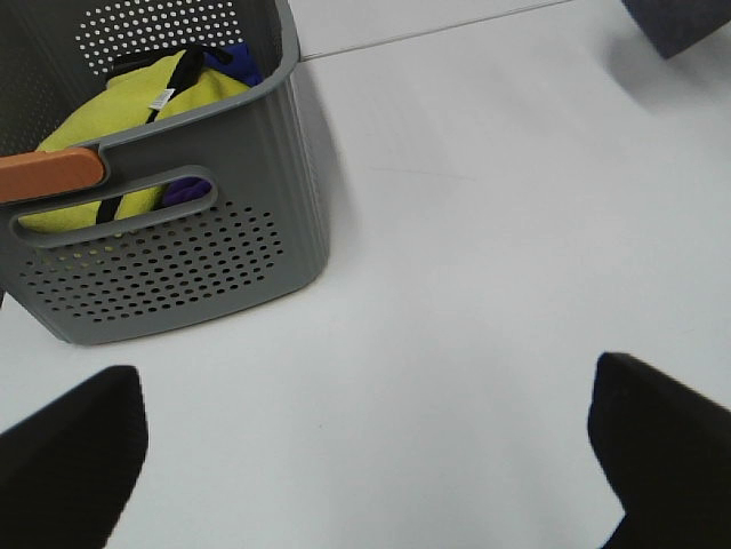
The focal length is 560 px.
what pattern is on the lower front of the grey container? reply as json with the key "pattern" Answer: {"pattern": "rows of small oval holes"}
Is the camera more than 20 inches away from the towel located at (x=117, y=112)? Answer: nope
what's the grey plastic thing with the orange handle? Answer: it's a basket, like a laundry or storage basket.
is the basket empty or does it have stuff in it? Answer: it has some fabric items in it.
